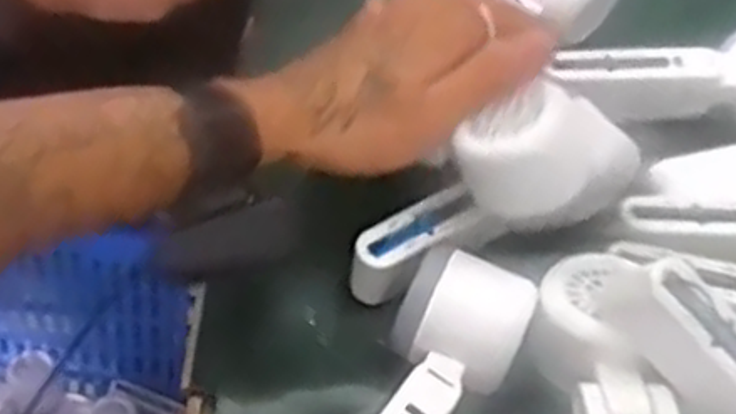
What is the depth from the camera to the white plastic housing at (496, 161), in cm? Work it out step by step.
Opposite edges: (352, 294), (624, 130)
Actual span across the line of sight ≈ 15.3 cm
Span in the image = √((624 − 352)² + (294 − 130)²) = 318 px
Focal length ≈ 1040 px
Depth = focal length × actual span / span in the image = 1040 × 15.3 / 318 = 50.0 cm
